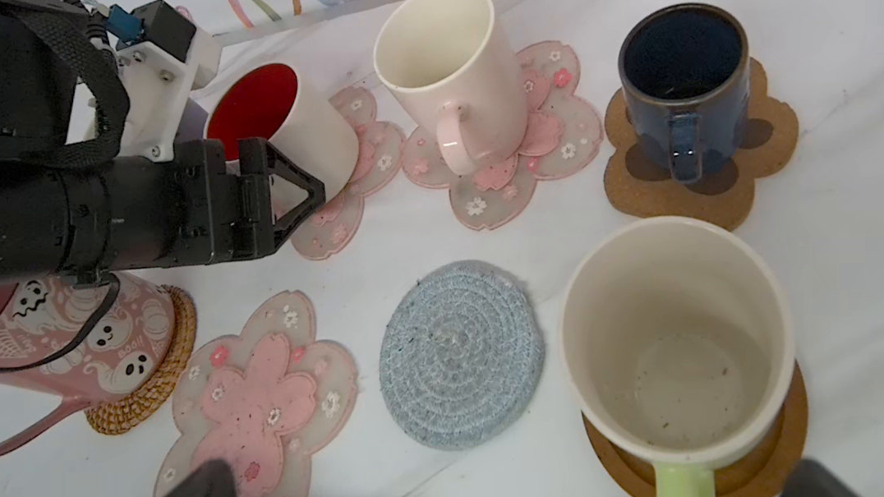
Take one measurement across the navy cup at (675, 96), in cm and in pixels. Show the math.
Actual size ≈ 5.9 cm
Opposite edges: (627, 106), (749, 81)
Size in pixels = √((749 - 627)² + (106 - 81)²) = 125 px
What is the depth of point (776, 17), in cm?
37.5
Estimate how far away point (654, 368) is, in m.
0.28
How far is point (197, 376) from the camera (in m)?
0.41
